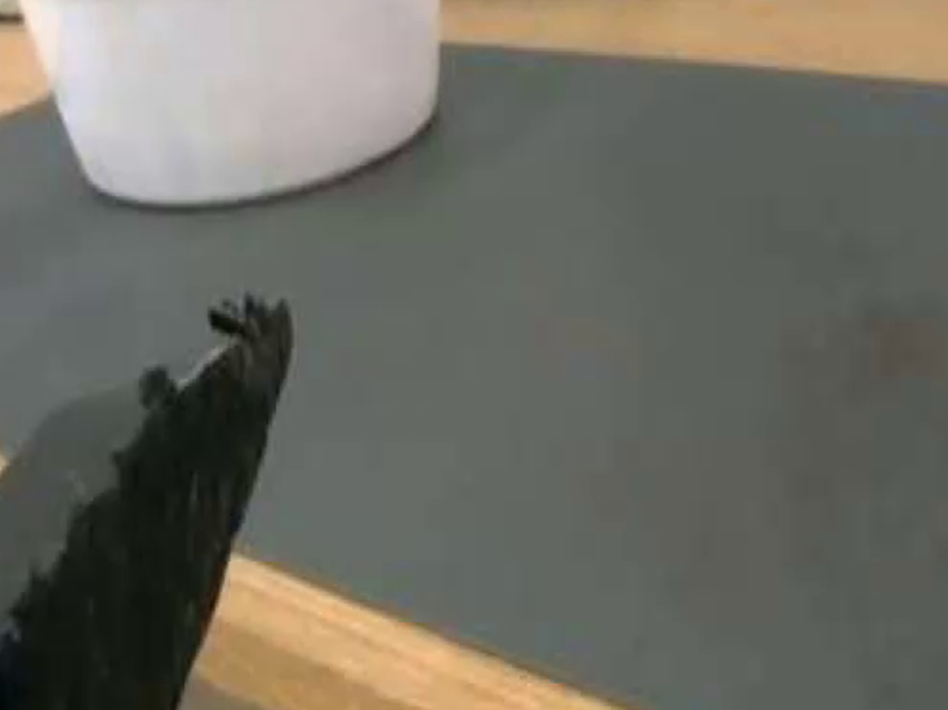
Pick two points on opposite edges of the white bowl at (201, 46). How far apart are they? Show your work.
Physical span ≈ 18.6 cm
Opposite edges: (42, 63), (436, 22)
Span in pixels = √((436 − 42)² + (63 − 22)²) = 396 px
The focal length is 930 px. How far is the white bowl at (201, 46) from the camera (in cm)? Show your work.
Distance from the camera = focal length × physical span / span in pixels = 930 × 18.6 / 396 = 43.7 cm
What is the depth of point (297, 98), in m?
0.434
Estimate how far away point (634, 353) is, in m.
0.322
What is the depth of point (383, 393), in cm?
31.8
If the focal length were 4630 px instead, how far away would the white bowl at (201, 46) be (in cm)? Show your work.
Distance from the camera = focal length × physical span / span in pixels = 4630 × 18.6 / 396 = 217.5 cm
